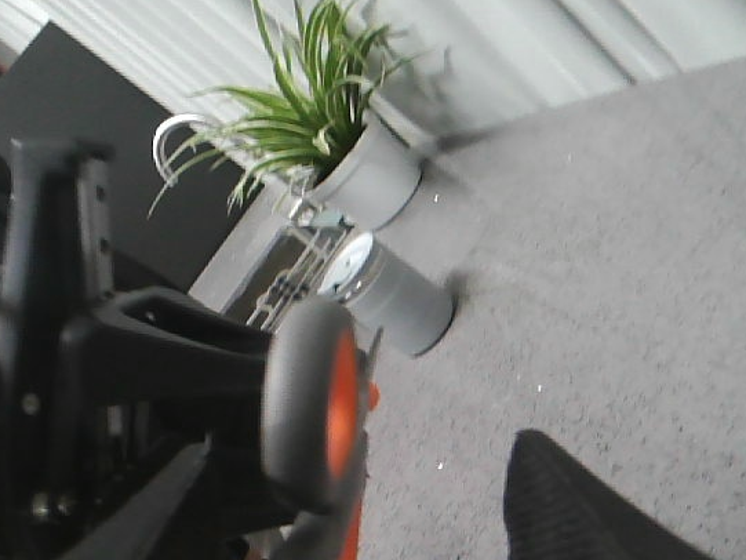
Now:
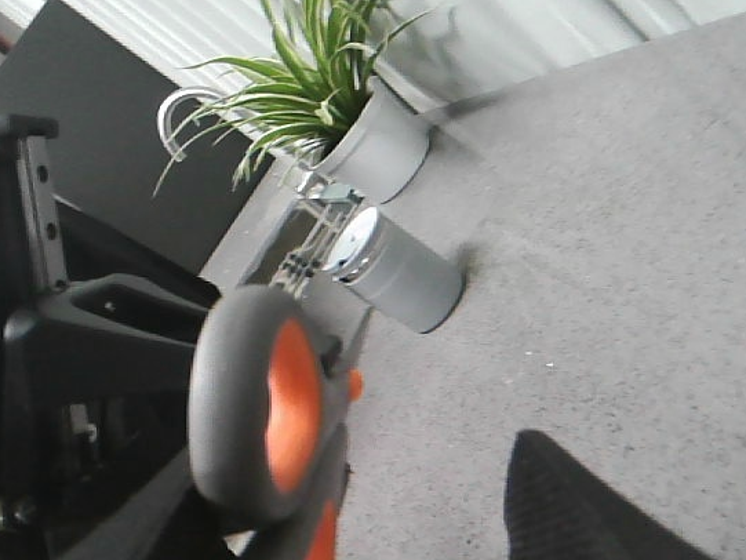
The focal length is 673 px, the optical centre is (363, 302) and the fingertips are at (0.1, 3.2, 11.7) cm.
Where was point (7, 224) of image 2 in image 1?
[63, 237]
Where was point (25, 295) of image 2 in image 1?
[78, 303]
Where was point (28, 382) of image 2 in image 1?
[86, 382]
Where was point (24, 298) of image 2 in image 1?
[78, 305]
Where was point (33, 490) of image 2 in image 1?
[76, 484]
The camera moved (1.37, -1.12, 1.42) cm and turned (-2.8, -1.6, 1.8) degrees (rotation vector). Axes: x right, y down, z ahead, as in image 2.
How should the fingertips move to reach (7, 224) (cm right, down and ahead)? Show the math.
In image 1: (63, 237)
Lens distortion: small
Without the rotation = (63, 237) rotated by (2.8, 1.6, -1.8) degrees = (81, 214)
Disparity in x = 81 − 7 = 74 px
Pixels from centre = 81 − 363 = -282 px
Depth = (focal length × move right − pixels from centre × move ahead) ÷ disparity = (673 × 1.37 − (-282) × 1.42) ÷ 74 = (922.01 − (-400.44)) ÷ 74 = 1322.45 ÷ 74 = 17.9 cm
Right of the camera = (x − centre x) × depth ÷ focal length = (7 − 363) × 17.9 ÷ 673 = -9.5 cm
Down from the camera = (y − centre y) × depth ÷ focal length = (224 − 302) × 17.9 ÷ 673 = -2.1 cm
Offset = (right, down, depth) − fingertips = (-9.5, -2.1, 17.9) − (0.1, 3.2, 11.7) = (-9.6, -5.3, 6.2) cm
Between the fingers? no
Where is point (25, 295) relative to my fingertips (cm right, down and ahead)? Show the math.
In image 1: (78, 303)
Lens distortion: small
Without the rotation = (78, 303) rotated by (2.8, 1.6, -1.8) degrees = (99, 279)
Disparity in x = 99 − 25 = 74 px
Pixels from centre = 99 − 363 = -264 px
Depth = (focal length × move right − pixels from centre × move ahead) ÷ disparity = (673 × 1.37 − (-264) × 1.42) ÷ 74 = (922.01 − (-374.88)) ÷ 74 = 1296.89 ÷ 74 = 17.5 cm
Right of the camera = (x − centre x) × depth ÷ focal length = (25 − 363) × 17.5 ÷ 673 = -8.8 cm
Down from the camera = (y − centre y) × depth ÷ focal length = (295 − 302) × 17.5 ÷ 673 = -0.2 cm
Offset = (right, down, depth) − fingertips = (-8.8, -0.2, 17.5) − (0.1, 3.2, 11.7) = (-8.9, -3.4, 5.8) cm
Between the fingers? no
